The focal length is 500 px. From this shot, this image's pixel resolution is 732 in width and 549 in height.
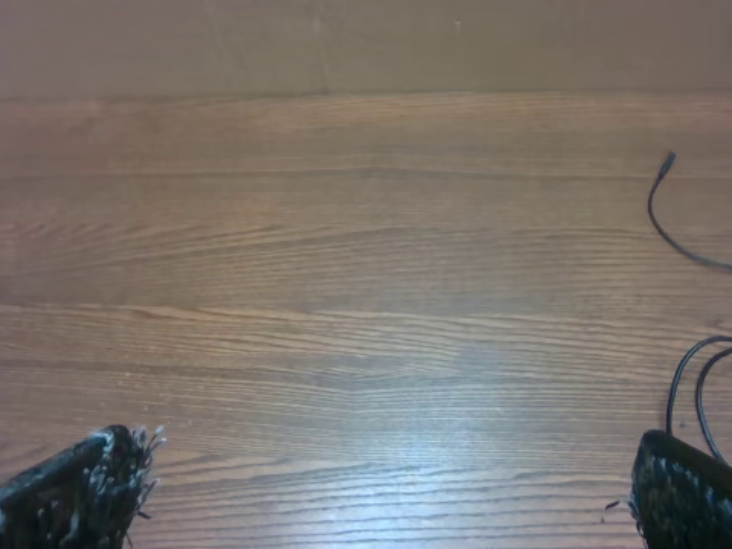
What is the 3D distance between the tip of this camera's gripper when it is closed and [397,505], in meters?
0.407

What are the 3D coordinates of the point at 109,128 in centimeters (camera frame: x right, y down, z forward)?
(-39.5, -22.5, 78.2)

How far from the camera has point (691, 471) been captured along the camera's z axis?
75 mm

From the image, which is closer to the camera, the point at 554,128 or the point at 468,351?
the point at 468,351

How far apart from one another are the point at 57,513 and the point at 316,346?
0.483 meters

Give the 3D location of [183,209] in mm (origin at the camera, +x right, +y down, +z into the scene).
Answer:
(-243, -87, 679)

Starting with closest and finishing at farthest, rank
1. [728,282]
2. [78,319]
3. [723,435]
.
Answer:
[723,435], [728,282], [78,319]

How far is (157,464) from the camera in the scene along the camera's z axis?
1.662 feet

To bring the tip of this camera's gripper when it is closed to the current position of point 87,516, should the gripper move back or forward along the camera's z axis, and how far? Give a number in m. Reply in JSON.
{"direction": "back", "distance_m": 0.017}

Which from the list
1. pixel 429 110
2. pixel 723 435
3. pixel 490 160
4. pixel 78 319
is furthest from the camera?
pixel 429 110

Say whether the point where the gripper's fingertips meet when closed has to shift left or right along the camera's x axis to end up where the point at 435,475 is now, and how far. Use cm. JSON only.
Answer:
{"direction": "right", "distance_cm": 6.1}

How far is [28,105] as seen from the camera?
0.833 meters

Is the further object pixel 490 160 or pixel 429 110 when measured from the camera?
pixel 429 110

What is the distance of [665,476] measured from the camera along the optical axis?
81 millimetres

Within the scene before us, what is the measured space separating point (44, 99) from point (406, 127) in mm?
604

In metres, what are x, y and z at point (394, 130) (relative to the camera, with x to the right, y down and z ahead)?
(0.042, -0.208, 0.712)

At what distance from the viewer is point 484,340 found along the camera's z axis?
1.743ft

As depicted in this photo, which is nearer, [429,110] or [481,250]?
[481,250]

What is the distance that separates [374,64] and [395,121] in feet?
0.286

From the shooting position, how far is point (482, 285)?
566 mm

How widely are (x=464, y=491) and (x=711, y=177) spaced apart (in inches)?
19.88

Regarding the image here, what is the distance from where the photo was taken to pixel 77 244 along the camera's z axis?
668 millimetres

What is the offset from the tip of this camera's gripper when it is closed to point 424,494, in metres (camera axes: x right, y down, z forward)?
(0.050, 0.172, 0.366)

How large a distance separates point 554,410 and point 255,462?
301 mm

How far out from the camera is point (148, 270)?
63.2cm

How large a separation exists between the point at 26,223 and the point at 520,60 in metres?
0.721

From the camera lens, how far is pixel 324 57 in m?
0.719
